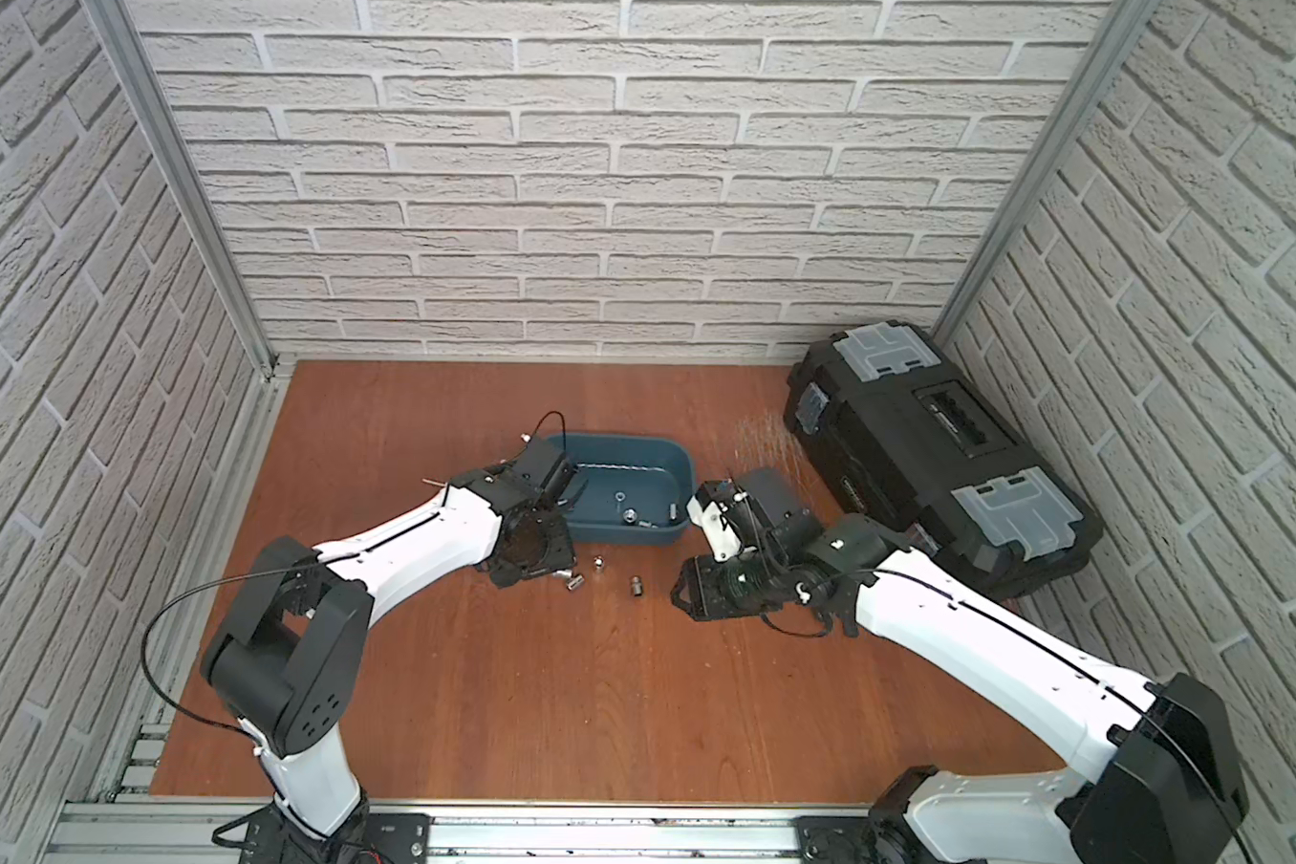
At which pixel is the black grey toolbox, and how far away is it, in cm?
(892, 429), 93.0 cm
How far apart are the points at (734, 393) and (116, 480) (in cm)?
92.4
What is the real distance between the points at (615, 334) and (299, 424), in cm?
56.0
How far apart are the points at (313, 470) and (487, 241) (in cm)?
45.2
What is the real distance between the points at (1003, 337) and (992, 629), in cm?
74.2
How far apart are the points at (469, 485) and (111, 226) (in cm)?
57.9
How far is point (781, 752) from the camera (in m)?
0.829
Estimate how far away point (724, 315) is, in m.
1.194
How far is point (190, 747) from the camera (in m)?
0.827
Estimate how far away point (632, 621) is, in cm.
93.1
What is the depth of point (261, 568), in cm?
49.0
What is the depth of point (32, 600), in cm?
72.2
